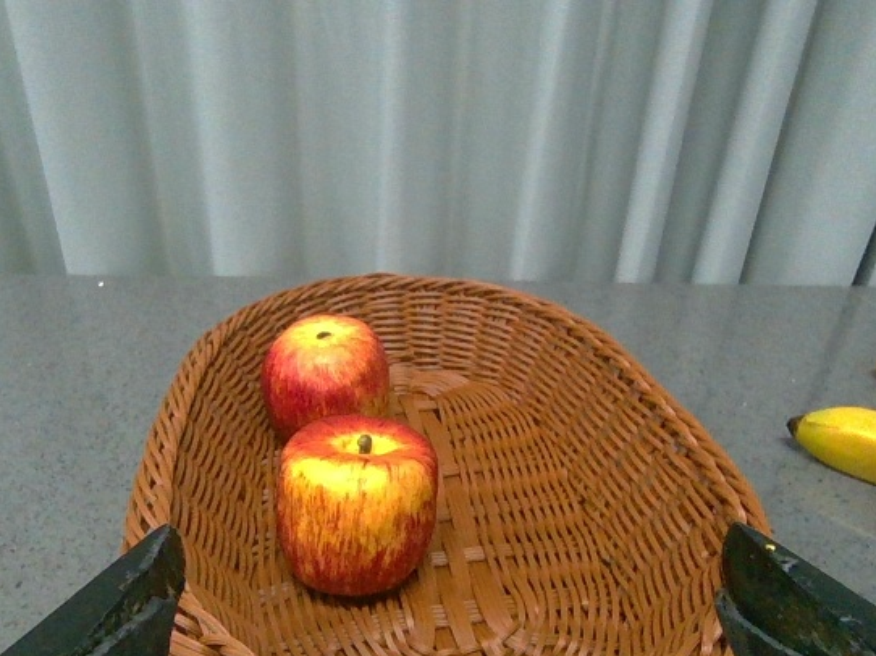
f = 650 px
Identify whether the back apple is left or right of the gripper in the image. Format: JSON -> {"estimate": "left"}
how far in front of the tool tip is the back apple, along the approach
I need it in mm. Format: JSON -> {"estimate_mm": 217}
